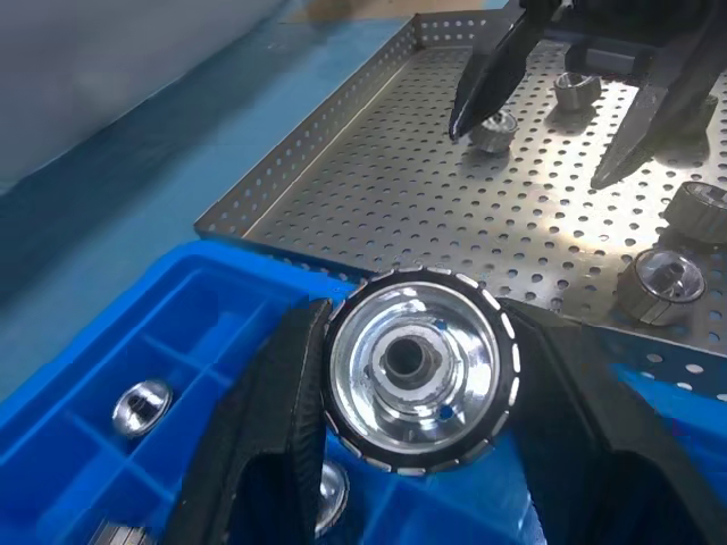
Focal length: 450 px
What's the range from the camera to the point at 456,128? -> Maybe 0.172 m.
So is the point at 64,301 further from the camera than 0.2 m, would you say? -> Yes
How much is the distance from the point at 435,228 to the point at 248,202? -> My estimate is 0.156 m.
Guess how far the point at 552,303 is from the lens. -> Around 0.249 m.
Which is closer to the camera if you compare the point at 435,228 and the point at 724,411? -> The point at 724,411 is the nearer one.
